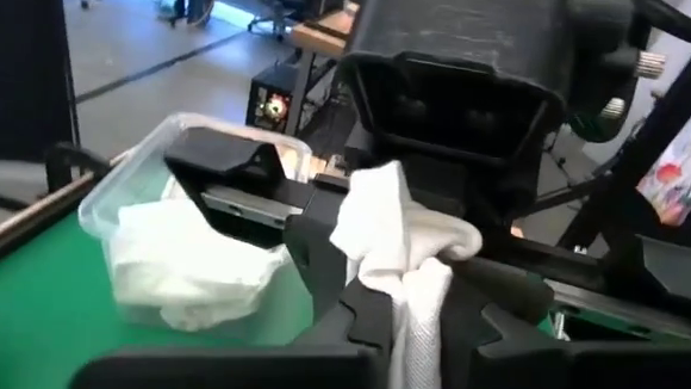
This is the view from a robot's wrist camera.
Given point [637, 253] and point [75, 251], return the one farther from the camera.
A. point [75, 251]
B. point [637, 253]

A

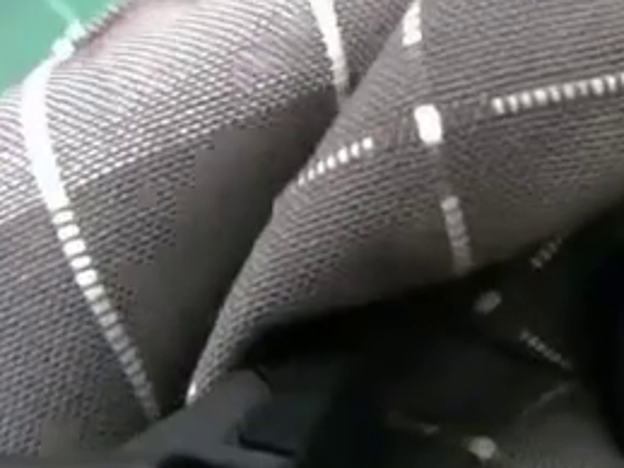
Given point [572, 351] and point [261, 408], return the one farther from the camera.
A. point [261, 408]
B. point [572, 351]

B

